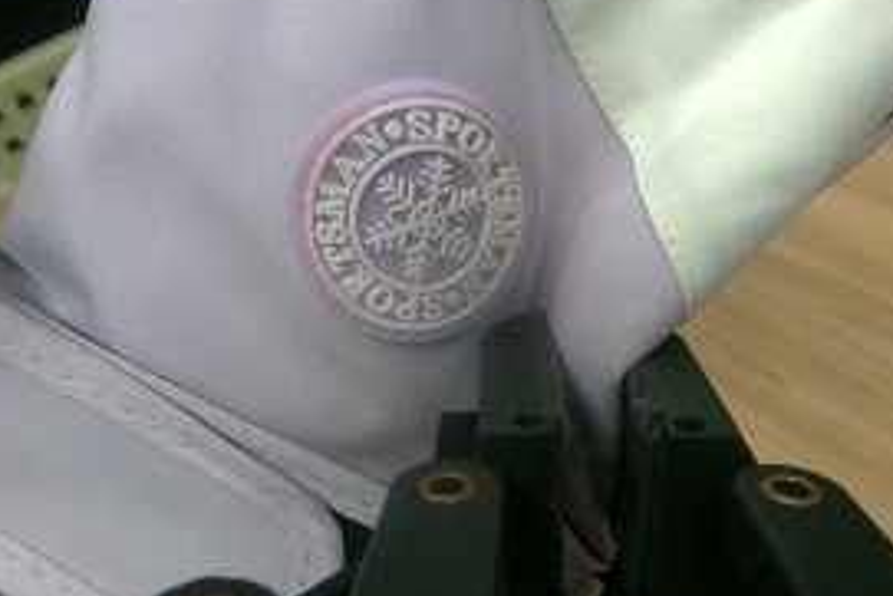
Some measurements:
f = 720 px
Teleop here, how wide is the round snowflake badge so I can set the jaws? Answer: Width-wise, the round snowflake badge comes in at 2.9cm.
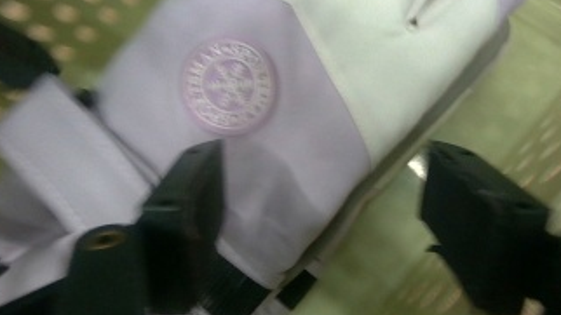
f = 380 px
Teleop here, how wide is the round lilac badge so I can set the jaws? Answer: Width-wise, the round lilac badge comes in at 2.4cm.
